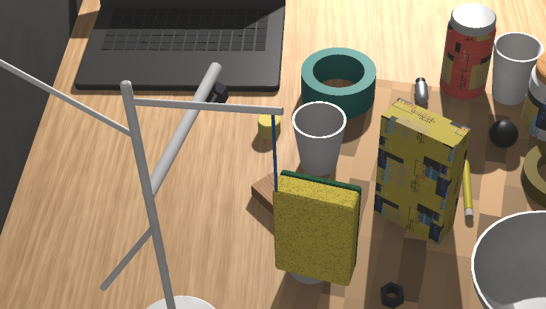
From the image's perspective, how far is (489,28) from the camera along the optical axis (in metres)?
1.148

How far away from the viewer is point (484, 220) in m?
1.075

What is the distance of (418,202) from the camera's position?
1022 mm

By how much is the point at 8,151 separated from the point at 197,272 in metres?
0.310

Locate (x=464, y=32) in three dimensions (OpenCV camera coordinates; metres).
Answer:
(0.264, -0.169, 1.152)

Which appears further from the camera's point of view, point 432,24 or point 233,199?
point 432,24

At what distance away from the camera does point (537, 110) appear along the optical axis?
1.141 meters

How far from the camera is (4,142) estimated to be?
3.588ft

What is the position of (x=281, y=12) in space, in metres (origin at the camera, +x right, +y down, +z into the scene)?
(0.014, -0.237, 1.389)

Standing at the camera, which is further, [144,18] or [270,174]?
[144,18]

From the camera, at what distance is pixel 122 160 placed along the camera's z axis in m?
1.173

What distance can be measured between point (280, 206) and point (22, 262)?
46.5cm

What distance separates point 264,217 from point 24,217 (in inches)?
12.59

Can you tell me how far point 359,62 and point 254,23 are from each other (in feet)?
0.724

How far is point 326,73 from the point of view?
4.167ft

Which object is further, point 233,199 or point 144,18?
point 144,18

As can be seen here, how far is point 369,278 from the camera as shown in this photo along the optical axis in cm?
101.7

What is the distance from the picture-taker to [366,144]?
1180mm

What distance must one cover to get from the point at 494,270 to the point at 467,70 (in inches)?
12.68

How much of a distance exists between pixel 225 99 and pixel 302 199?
0.223 meters

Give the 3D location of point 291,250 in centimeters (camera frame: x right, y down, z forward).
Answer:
(1.7, 8.8, 76.9)
